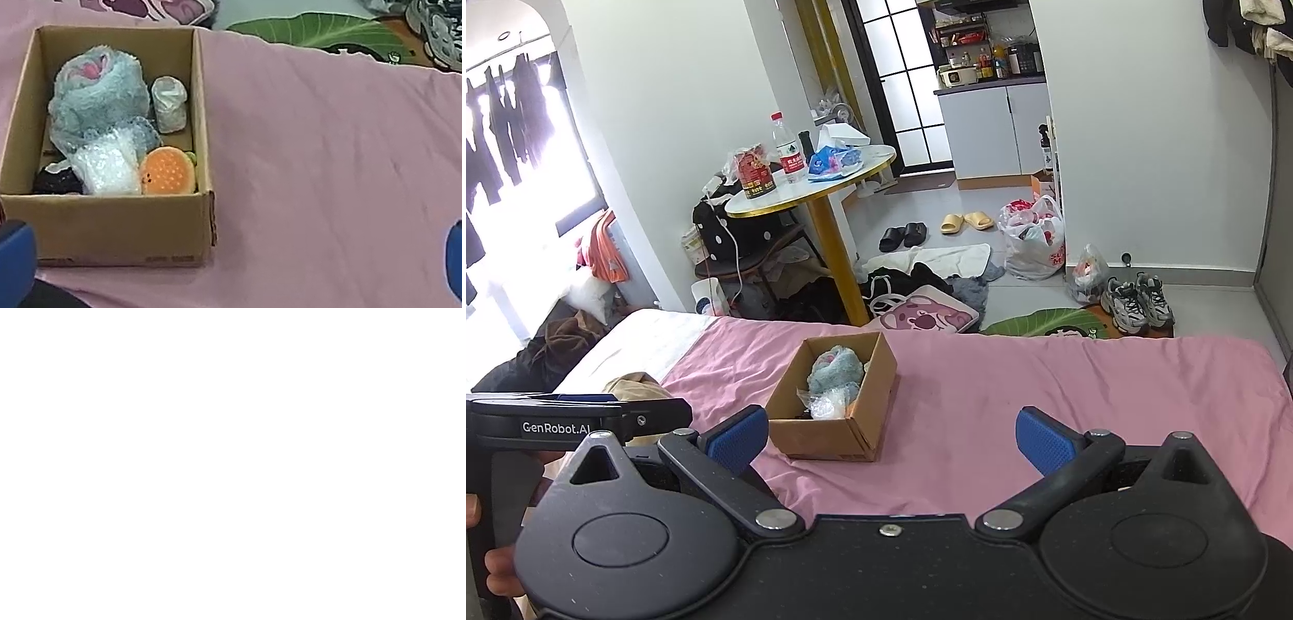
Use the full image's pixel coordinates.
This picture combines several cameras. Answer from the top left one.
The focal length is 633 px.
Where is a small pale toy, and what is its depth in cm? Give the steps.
Position in the image: (170, 100)
Edge pixels: (165, 76), (175, 132)
Apparent span = √((175 - 165)² + (132 - 76)²) = 57 px
Actual span ≈ 5.2 cm
Depth = focal length · actual span / apparent span = 633 · 5.2 / 57 = 57.7 cm
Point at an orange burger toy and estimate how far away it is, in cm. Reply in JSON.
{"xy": [167, 169], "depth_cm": 50.1}
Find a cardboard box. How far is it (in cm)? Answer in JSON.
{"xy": [102, 235], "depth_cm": 43.4}
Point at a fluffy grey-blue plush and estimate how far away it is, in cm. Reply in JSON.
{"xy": [94, 95], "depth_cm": 51.7}
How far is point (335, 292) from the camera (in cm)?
47.6
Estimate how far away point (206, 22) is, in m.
1.387
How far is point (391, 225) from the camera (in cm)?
53.3
